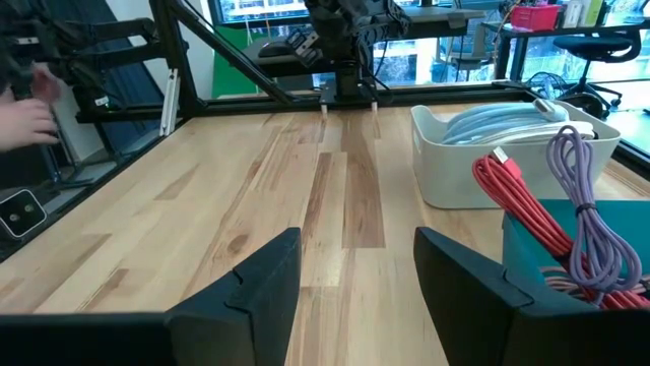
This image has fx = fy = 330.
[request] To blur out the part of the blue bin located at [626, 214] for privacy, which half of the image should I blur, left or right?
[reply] Right.
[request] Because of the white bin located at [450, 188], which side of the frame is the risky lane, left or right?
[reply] Right.
